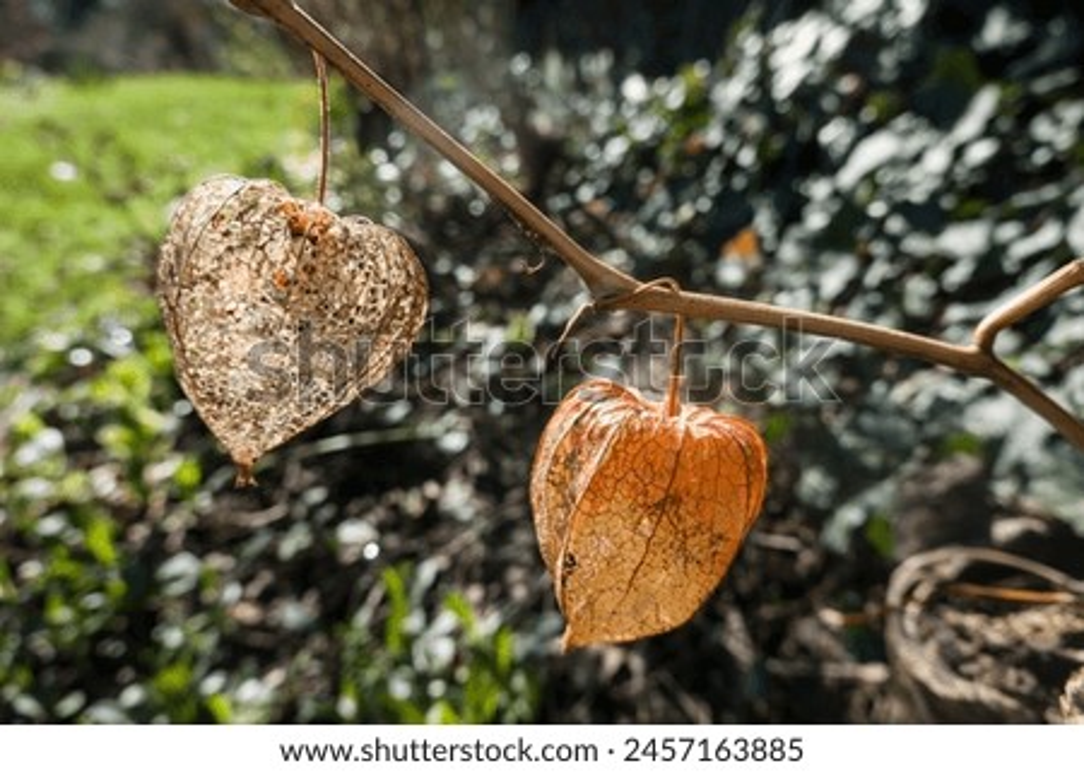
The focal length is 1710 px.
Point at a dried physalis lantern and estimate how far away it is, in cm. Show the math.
Position in the image: (641, 509)
Endpoints: (591, 644), (675, 360)
Span in pixels = sqrt((675 - 591)**2 + (644 - 360)**2) = 296 px
Actual span ~ 4.8 cm
Depth = focal length * actual span / span in pixels = 1710 * 4.8 / 296 = 27.7 cm
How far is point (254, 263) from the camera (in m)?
0.281
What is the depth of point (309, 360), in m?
0.284
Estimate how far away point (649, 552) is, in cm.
27.4
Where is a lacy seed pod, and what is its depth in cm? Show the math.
Position in the image: (280, 309)
Endpoints: (251, 480), (271, 181)
Span in pixels = sqrt((271 - 251)**2 + (480 - 181)**2) = 300 px
Actual span ~ 5.0 cm
Depth = focal length * actual span / span in pixels = 1710 * 5.0 / 300 = 28.5 cm
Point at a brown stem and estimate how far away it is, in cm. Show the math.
Position in the image: (323, 128)
Endpoints: (314, 49), (323, 201)
Span in pixels = sqrt((323 - 314)**2 + (201 - 49)**2) = 152 px
Actual span ~ 2.4 cm
Depth = focal length * actual span / span in pixels = 1710 * 2.4 / 152 = 27.0 cm
